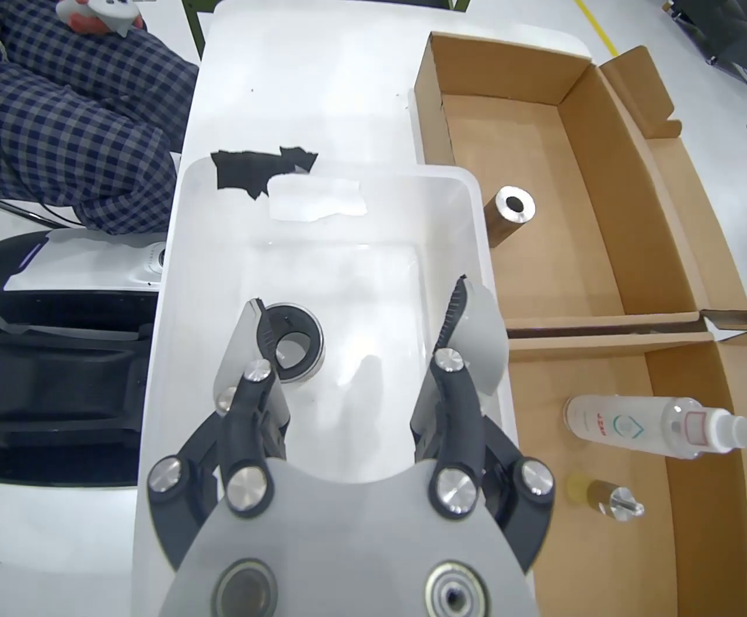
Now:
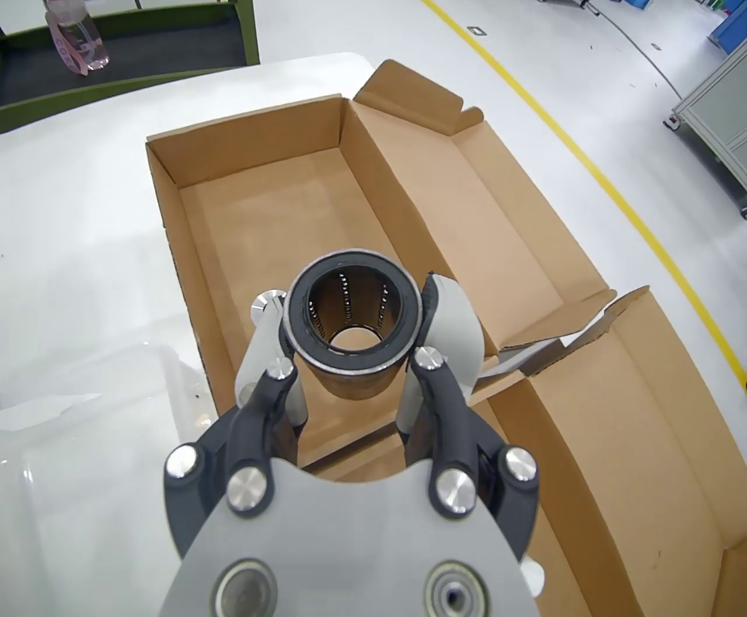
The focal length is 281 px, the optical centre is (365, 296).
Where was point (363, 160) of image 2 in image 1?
[589, 121]
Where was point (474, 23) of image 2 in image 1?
hidden
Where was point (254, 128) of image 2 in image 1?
[513, 60]
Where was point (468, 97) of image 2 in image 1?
hidden
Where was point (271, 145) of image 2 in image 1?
[512, 81]
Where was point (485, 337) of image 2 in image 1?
[686, 294]
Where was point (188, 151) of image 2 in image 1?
[454, 58]
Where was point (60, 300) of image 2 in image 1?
[306, 140]
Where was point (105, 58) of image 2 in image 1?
out of view
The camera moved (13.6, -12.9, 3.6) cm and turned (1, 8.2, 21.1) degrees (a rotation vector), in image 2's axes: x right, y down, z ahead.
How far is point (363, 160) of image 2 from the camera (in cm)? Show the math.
Same point in image 1: (589, 121)
Lens distortion: too large to triangulate
Depth: about 31.6 cm
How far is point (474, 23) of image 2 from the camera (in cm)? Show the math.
Same point in image 1: hidden, so can't triangulate
Depth: about 175.5 cm
